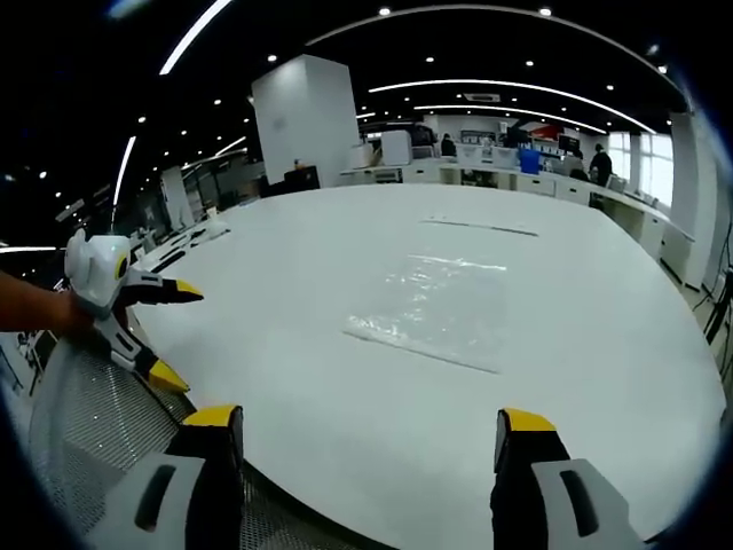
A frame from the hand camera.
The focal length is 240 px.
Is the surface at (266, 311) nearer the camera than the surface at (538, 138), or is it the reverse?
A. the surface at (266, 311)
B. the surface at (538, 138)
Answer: A
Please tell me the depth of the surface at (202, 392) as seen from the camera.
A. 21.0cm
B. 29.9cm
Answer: A
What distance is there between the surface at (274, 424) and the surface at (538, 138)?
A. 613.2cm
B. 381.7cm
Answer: A
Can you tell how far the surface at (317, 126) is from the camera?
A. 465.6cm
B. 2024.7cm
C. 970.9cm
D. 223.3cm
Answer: D
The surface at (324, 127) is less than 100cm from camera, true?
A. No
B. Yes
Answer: A
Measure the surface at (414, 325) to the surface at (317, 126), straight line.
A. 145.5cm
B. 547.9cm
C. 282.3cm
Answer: C
